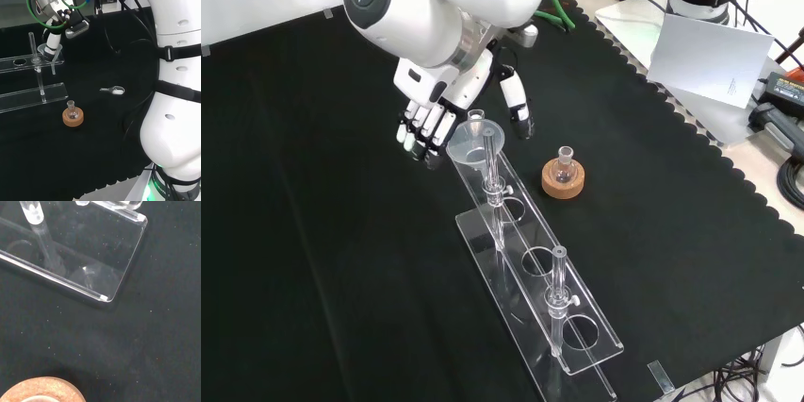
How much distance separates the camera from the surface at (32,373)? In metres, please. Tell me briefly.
Estimated at 0.309 m.
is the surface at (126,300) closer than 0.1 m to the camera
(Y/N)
N
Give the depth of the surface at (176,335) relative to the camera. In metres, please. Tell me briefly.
0.318 m or so.
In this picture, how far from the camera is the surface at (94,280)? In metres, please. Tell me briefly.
About 0.327 m from the camera.
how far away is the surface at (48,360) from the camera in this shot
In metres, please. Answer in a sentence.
The depth is 0.312 m.
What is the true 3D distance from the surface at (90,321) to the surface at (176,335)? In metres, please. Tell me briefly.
Straight line: 0.082 m.
